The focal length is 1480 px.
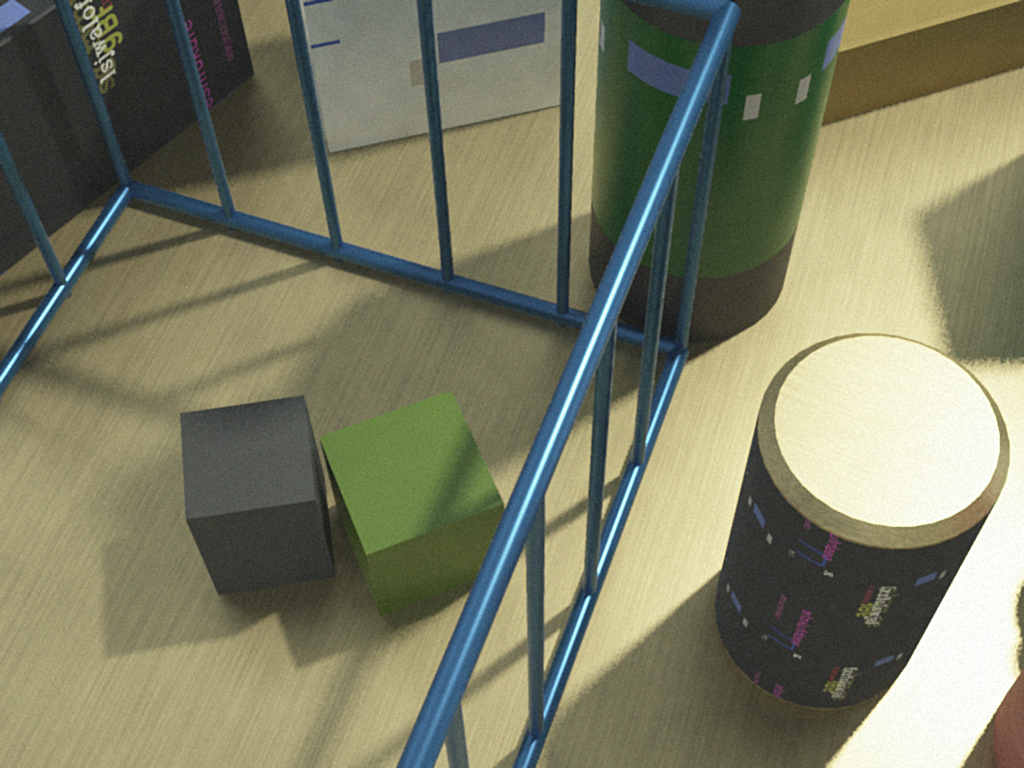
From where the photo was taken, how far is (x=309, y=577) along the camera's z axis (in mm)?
497

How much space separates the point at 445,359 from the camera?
0.547m

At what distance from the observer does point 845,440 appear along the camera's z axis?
384 millimetres

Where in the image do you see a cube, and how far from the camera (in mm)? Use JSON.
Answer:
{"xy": [413, 500], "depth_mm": 463}

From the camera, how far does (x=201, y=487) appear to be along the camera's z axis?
457 mm

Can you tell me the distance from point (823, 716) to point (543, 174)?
0.798 feet

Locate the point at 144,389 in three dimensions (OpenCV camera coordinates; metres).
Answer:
(-0.135, 0.002, 0.542)

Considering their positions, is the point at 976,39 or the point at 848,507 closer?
the point at 848,507

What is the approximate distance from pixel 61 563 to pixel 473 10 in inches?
9.92

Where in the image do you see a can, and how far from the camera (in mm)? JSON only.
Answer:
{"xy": [855, 515], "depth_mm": 372}

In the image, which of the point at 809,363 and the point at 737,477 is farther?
the point at 737,477

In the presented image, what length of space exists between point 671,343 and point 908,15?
0.207m

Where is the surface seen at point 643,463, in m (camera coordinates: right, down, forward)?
(0.046, 0.028, 0.513)

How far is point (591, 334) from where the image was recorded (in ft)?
1.123

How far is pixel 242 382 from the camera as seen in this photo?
0.543m

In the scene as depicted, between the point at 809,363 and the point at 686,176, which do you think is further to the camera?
the point at 686,176

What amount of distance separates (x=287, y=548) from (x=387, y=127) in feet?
0.656

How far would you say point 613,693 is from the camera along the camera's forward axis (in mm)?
476

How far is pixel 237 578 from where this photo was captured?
0.489m
